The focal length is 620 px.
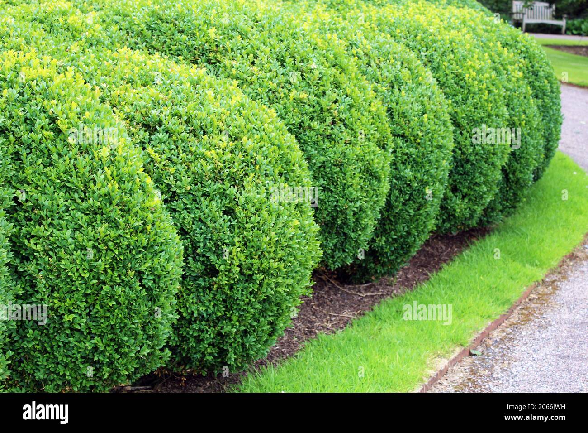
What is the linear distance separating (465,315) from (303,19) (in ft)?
10.2

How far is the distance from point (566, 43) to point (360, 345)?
23434mm

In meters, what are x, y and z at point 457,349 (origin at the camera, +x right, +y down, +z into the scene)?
(1.34, 1.09, 5.06)

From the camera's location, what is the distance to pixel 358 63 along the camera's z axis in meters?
5.57

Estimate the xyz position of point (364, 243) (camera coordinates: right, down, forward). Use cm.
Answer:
(59, 22, 516)

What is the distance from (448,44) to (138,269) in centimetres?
465

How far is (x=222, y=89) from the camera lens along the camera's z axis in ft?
14.3

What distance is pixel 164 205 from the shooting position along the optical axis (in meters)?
3.67

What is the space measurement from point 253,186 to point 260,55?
1.53 m

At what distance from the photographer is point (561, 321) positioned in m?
5.71

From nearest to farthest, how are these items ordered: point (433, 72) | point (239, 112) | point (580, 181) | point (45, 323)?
point (45, 323) < point (239, 112) < point (433, 72) < point (580, 181)

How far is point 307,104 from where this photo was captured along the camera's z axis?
493cm

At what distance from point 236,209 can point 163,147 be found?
1.92ft

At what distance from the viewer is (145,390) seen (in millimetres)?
4328

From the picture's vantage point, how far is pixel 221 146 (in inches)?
154

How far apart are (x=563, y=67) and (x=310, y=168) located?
16817mm

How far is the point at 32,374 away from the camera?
11.4 ft

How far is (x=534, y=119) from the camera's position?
7172 millimetres

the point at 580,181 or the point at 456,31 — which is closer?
the point at 456,31

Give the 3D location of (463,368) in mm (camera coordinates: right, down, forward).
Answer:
(1347, 1207, 4914)

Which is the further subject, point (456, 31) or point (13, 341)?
point (456, 31)

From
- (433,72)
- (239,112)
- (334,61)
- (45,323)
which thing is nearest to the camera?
(45,323)
